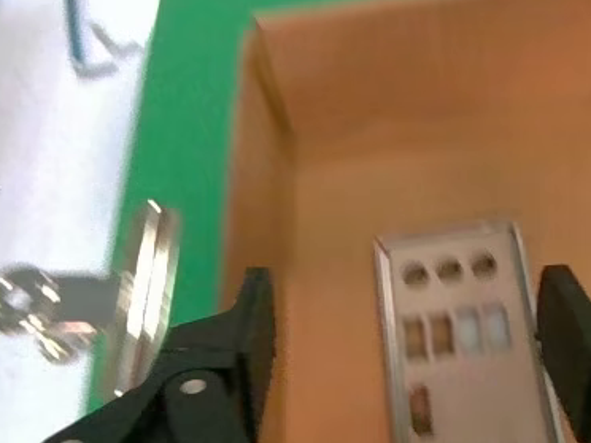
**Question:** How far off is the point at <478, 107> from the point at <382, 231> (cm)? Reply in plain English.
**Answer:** The real-world distance between the point at <382, 231> and the point at <478, 107> is approximately 6.3 centimeters.

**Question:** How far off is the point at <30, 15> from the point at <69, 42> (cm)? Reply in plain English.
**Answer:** The real-world distance between the point at <69, 42> and the point at <30, 15> is approximately 5.5 centimeters.

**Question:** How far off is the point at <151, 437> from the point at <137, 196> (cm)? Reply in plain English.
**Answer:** The real-world distance between the point at <137, 196> and the point at <151, 437> is approximately 17.7 centimeters.

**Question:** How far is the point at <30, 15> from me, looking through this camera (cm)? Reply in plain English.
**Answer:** From the viewpoint of this photo, the point at <30, 15> is 61.7 centimeters away.

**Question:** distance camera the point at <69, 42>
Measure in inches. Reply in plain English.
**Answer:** The camera is separated from the point at <69, 42> by 23.3 inches.

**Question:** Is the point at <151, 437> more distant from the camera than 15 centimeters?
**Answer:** no

